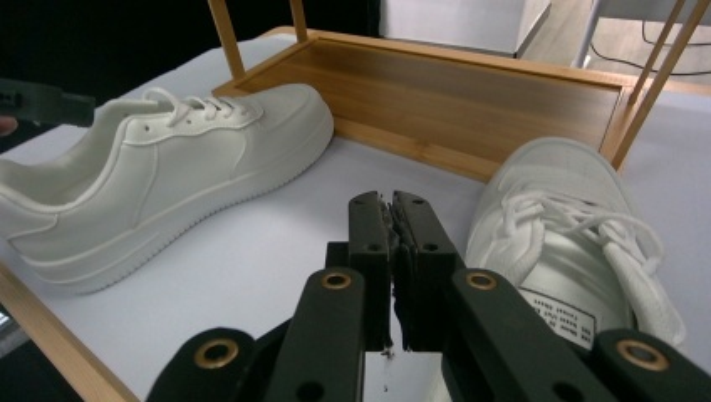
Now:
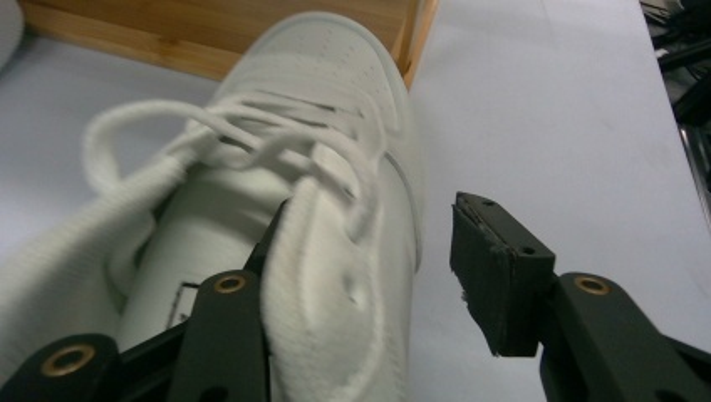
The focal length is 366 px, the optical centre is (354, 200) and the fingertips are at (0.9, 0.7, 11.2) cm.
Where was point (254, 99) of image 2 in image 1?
[549, 195]
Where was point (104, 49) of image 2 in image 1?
[377, 146]
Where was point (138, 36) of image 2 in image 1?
[401, 139]
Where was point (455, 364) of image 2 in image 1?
out of view
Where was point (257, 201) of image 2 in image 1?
[559, 250]
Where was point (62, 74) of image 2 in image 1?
[352, 160]
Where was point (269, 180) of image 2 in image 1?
[563, 240]
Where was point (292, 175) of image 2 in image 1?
[581, 240]
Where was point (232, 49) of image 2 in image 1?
[466, 151]
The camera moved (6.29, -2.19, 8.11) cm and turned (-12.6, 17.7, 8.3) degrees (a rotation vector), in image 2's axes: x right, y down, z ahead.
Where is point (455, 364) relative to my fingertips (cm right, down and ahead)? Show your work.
In image 1: out of view, so can't triangulate
Depth ≈ 15.3 cm
Right of the camera = (x - centre x) * depth / focal length = (455 - 354) * 15.3 / 366 = 4.2 cm
Down from the camera = (y - centre y) * depth / focal length = (364 - 200) * 15.3 / 366 = 6.9 cm
From the fingertips = (right, down, depth) - fingertips = (4.2, 6.9, 15.3) - (0.9, 0.7, 11.2) = (3.3, 6.2, 4.1) cm
Would closing now pinch that exact spot? no
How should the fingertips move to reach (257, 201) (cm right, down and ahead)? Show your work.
In image 1: (559, 250)
Lens distortion: small
With the camera's turn undone = (559, 250) rotated by (12.6, -17.7, -8.3) degrees = (428, 149)
Shift in x = 428 - 257 = 171 px
Pixels from centre = 428 - 354 = 74 px
Depth = (focal length * move right - pixels from centre * move ahead) / shift = (366 * 6.29 - 74 * 8.11) / 171 = (2302.14 - 600.14) / 171 = 1702 / 171 = 10.0 cm
Right of the camera = (x - centre x) * depth / focal length = (257 - 354) * 10.0 / 366 = -2.7 cm
Down from the camera = (y - centre y) * depth / focal length = (201 - 200) * 10.0 / 366 = 0.0 cm
From the fingertips = (right, down, depth) - fingertips = (-2.7, 0.0, 10.0) - (0.9, 0.7, 11.2) = (-3.6, -0.7, -1.2) cm
Would closing now pinch that exact spot? maybe
